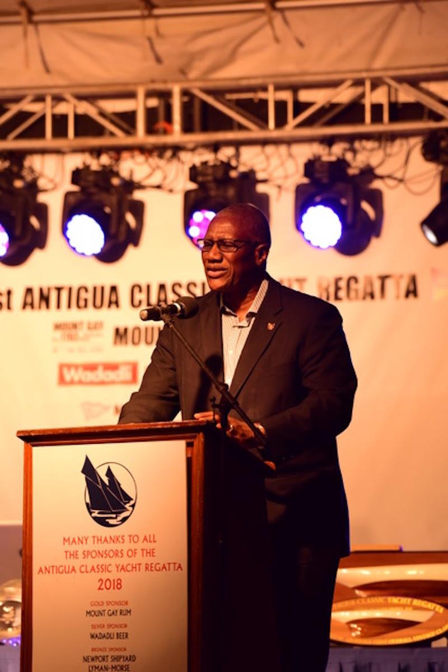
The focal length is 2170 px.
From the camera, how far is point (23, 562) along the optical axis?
6.61 meters

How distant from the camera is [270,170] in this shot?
1573 cm

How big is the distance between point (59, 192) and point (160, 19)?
1532 mm

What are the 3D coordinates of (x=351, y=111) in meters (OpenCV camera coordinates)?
(0.91, -1.61, 15.50)

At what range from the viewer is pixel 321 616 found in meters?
7.60

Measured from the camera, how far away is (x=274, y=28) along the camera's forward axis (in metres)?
15.2

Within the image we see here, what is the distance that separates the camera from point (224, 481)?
6.73 m

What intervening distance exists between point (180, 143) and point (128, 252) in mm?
1113

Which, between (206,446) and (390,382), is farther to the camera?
(390,382)

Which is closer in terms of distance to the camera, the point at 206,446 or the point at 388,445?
the point at 206,446

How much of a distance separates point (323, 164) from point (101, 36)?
75.0 inches

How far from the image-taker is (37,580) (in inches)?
258

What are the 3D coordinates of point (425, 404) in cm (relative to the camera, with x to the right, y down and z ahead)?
(138, 47, 1490)

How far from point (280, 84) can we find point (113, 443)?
28.1 feet

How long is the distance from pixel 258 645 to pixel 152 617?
0.57m

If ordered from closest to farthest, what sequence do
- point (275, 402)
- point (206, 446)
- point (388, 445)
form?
point (206, 446), point (275, 402), point (388, 445)

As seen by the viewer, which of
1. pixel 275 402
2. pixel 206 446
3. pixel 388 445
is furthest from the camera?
pixel 388 445

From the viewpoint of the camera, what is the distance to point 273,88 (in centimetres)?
1503

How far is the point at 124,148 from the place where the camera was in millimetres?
15727

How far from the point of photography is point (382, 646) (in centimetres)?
1098

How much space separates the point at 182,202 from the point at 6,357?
1.71m

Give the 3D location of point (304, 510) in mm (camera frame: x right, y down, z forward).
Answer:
(286, 622, 7715)

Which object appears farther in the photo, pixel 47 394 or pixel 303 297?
pixel 47 394
